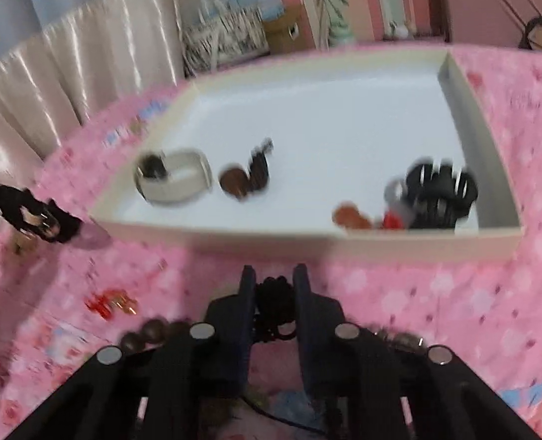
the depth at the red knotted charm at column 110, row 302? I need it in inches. about 8.6 inches
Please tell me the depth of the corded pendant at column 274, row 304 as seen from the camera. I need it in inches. about 4.7 inches
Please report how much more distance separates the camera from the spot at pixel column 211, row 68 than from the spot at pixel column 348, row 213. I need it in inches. about 22.4 inches
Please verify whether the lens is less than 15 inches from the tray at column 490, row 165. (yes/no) yes
